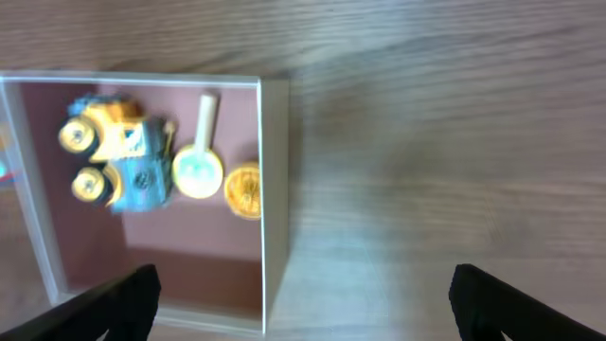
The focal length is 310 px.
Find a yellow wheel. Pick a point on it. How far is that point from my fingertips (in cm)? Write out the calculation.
Where the fingertips would meet: pixel (299, 282), depth ≈ 9.5 cm
Yellow wheel: pixel (79, 140), depth ≈ 24.4 cm
Forward = object depth − fingertip depth = 24.4 − 9.5 = 14.9 cm
Right of the fingertips ≈ -17.7 cm
Down from the fingertips ≈ -5.8 cm
Distance = √(forward² + right² + down²) = √(14.9² + (-17.7)² + (-5.8)²) = 23.9 cm
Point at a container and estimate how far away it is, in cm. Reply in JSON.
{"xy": [218, 252], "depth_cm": 33.5}
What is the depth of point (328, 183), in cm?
29.2
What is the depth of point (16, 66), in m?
0.308
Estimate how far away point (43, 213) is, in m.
0.247
